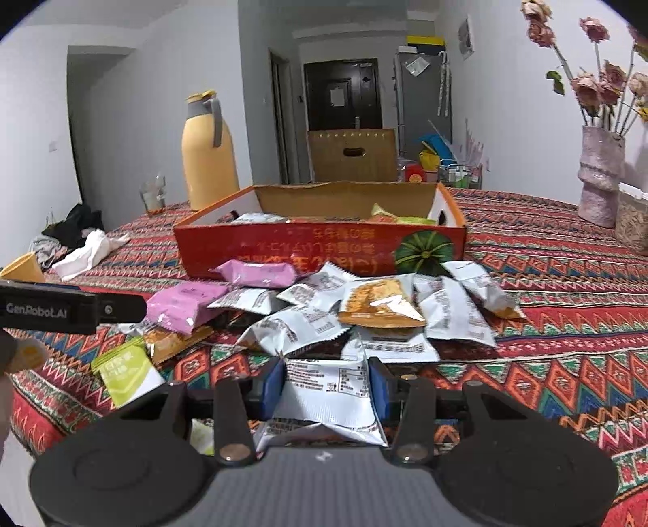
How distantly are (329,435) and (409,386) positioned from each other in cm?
4.2

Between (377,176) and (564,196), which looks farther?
(377,176)

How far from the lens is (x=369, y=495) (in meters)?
0.044

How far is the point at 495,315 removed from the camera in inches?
9.76

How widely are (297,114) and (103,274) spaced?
4418mm

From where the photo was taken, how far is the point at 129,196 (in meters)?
3.056

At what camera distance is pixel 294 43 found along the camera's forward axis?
136.71 inches

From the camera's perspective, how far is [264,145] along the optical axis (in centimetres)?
302.3

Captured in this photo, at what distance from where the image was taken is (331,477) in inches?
1.95

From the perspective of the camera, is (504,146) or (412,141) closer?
(504,146)

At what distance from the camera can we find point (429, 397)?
0.082m

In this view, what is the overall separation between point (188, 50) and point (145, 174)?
5.007ft

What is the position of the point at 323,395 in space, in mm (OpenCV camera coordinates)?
(-1, 43, 121)

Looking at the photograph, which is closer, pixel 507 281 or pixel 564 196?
pixel 507 281

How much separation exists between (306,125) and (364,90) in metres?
1.121

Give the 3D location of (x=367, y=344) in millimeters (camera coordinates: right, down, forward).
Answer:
(30, 36, 211)

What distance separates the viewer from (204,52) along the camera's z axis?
211.9 centimetres

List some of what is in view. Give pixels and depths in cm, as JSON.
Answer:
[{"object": "white snack packet", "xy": [328, 399], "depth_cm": 12.0}, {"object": "red box", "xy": [292, 249], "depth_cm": 30.4}, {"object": "table", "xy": [547, 284], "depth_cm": 28.7}]
